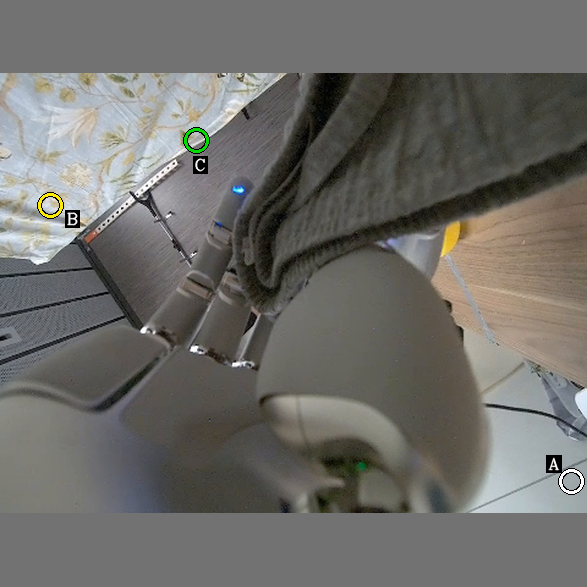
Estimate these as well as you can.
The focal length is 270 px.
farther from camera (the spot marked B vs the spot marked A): the spot marked A
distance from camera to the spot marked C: 0.79 m
